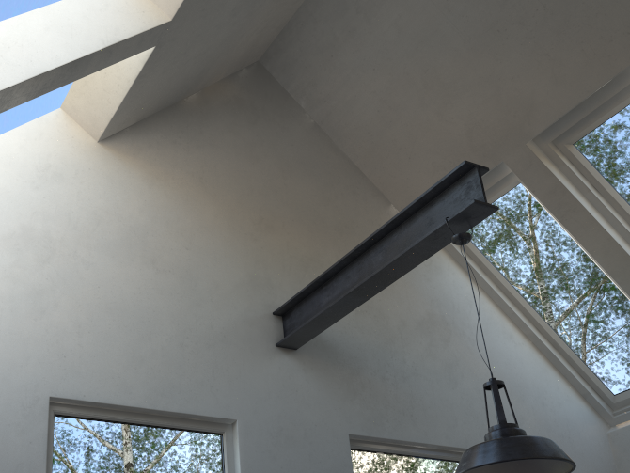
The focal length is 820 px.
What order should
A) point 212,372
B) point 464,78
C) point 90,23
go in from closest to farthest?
point 90,23
point 212,372
point 464,78

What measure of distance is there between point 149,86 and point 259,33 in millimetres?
1001

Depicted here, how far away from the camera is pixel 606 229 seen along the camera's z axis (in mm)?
4995

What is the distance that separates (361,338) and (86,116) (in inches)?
79.4

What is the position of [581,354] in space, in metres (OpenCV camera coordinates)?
(1.77, 0.80, 5.73)

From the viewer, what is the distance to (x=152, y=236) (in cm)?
440

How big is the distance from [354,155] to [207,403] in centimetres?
221

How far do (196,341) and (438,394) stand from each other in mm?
1617

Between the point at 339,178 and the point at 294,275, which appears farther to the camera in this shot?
the point at 339,178

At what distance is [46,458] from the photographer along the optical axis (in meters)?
3.48

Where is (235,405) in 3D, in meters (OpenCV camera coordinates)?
(-0.42, 0.87, 4.17)

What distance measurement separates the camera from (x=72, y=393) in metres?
3.70

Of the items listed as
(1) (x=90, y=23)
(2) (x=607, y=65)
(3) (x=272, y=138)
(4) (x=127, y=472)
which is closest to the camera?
(1) (x=90, y=23)

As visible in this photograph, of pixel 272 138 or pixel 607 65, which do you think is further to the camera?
pixel 272 138

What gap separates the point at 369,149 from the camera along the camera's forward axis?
5526 mm

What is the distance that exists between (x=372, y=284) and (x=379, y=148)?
172cm

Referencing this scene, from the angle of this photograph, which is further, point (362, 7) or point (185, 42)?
point (362, 7)

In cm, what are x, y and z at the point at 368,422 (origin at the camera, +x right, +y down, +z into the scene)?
(28, 104, 461)

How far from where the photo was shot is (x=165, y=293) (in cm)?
426

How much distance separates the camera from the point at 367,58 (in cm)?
520

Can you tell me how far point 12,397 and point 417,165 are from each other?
299cm

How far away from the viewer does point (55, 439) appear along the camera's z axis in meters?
3.64

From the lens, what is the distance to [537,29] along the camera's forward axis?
461 cm
